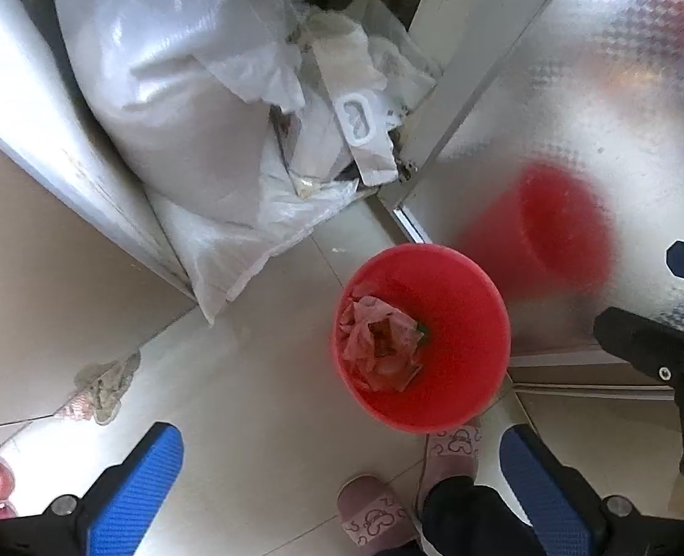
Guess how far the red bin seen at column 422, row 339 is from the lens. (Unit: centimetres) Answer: 60.9 cm
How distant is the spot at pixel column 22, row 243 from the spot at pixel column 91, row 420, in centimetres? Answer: 52.0 cm
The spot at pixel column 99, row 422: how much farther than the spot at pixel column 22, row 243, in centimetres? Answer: 35.9 cm
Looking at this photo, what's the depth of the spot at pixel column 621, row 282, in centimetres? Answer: 28.5 cm
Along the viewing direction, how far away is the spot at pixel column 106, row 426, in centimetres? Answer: 53.0 cm
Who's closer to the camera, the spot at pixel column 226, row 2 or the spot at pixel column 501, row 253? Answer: the spot at pixel column 226, row 2
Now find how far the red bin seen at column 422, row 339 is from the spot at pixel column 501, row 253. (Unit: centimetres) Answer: 22.3 cm
